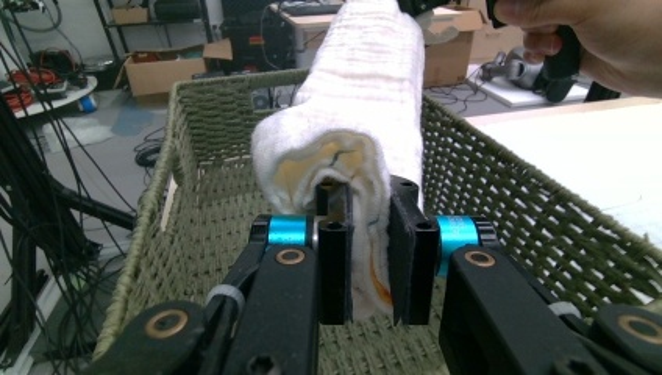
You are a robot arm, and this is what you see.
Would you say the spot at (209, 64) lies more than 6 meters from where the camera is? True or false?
false
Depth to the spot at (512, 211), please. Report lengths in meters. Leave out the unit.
0.253
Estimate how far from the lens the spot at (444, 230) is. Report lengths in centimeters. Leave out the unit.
8.1
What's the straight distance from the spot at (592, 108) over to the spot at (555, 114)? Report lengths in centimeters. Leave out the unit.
9.1
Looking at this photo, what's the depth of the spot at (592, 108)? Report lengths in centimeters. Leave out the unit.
62.4
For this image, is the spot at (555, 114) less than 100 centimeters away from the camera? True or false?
true
